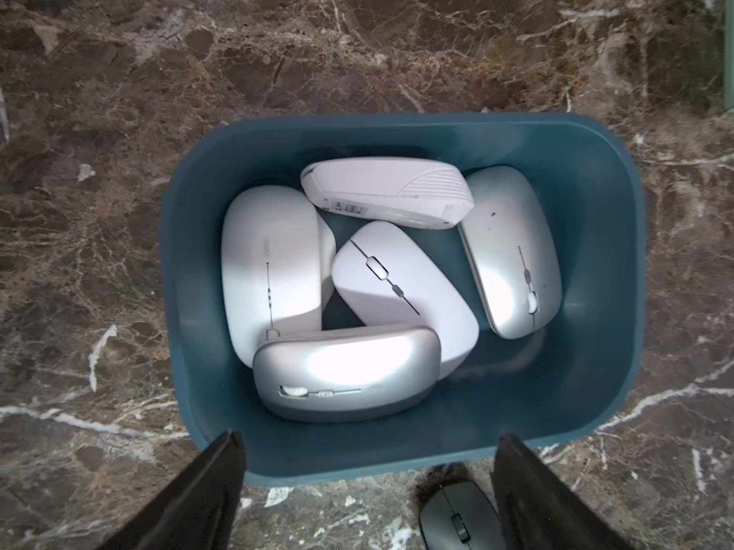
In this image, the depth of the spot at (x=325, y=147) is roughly 0.159 meters.
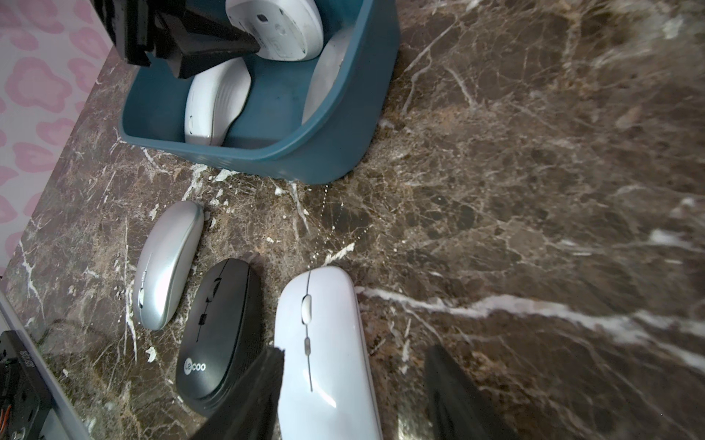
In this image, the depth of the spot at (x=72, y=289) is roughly 0.324 meters.
